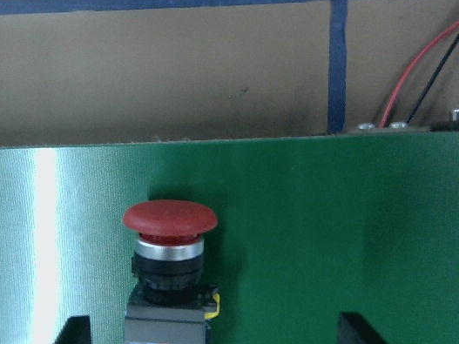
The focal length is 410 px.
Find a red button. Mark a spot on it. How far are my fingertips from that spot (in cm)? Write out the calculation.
Where the fingertips would meet: pixel (211, 323), depth: about 16.0 cm
Red button: pixel (167, 221), depth: about 17.0 cm
Forward = object depth - fingertip depth = 17.0 - 16.0 = 1.0 cm
Right of the fingertips: about -1.8 cm
Down from the fingertips: about -3.9 cm
Total distance = sqrt(forward^2 + right^2 + down^2) = sqrt(1.0^2 + (-1.8)^2 + (-3.9)^2) = 4.4 cm
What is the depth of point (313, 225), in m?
0.186
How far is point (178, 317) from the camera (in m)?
0.168
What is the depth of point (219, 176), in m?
0.187
